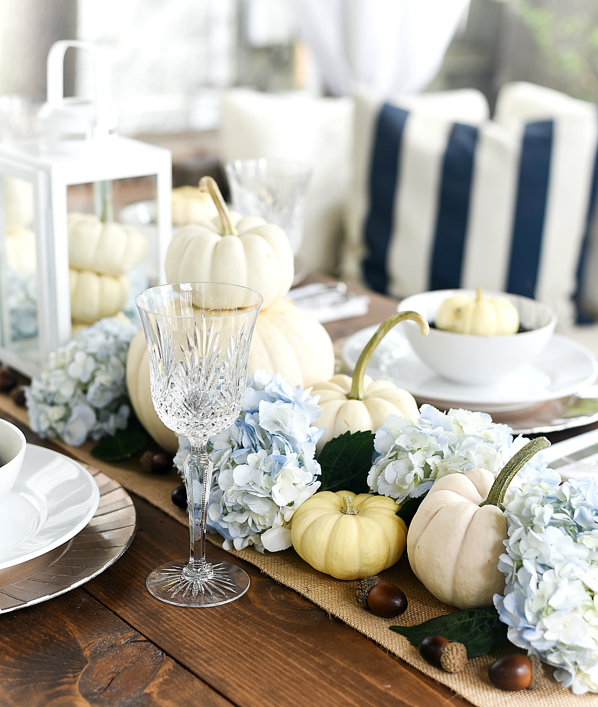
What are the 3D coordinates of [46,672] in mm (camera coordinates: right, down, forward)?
(-194, 245, 607)

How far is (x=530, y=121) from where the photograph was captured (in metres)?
2.42

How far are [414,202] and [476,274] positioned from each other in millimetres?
310

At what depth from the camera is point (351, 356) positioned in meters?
1.14

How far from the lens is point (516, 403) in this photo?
41.0 inches

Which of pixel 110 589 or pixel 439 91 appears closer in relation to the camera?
pixel 110 589

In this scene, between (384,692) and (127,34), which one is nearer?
(384,692)

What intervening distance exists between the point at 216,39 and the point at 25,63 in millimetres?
962

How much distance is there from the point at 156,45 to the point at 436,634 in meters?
3.17

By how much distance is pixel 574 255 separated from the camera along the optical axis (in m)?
2.45

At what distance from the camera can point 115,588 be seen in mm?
715

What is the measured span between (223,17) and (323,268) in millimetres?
1391

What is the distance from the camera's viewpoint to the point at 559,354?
1.21 meters

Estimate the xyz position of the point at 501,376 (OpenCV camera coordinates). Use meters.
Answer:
(0.28, 0.03, 1.09)

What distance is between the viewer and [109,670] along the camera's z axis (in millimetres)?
611

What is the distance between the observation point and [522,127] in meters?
2.39

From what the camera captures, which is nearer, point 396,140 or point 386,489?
point 386,489

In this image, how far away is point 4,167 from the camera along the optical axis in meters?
1.10

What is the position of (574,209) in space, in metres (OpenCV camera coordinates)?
(0.83, -0.43, 2.38)

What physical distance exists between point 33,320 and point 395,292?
171cm

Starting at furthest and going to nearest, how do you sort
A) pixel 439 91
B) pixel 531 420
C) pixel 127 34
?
pixel 439 91 → pixel 127 34 → pixel 531 420

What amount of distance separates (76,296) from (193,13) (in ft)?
8.68

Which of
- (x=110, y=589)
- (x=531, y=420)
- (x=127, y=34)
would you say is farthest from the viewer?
(x=127, y=34)
